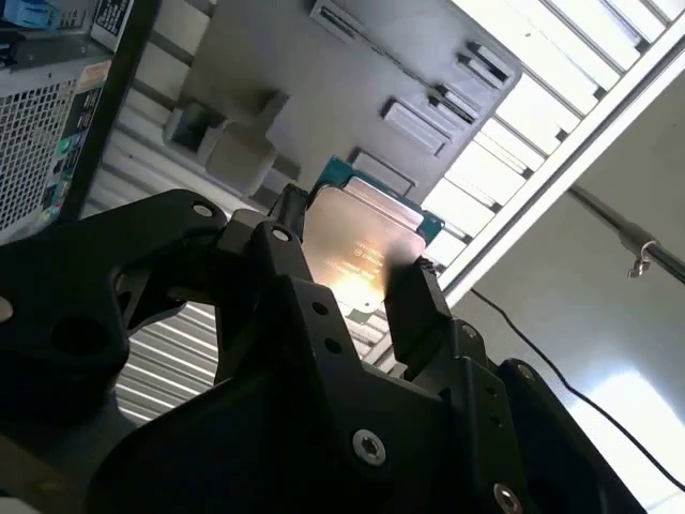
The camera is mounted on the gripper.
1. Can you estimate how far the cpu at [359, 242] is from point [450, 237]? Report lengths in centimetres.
~28 centimetres
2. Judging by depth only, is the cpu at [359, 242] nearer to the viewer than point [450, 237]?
Yes
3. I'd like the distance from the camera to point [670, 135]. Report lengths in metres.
~1.18 metres
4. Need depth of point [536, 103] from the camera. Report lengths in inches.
~13 inches
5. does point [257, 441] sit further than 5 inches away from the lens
No
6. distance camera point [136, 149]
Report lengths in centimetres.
~36 centimetres
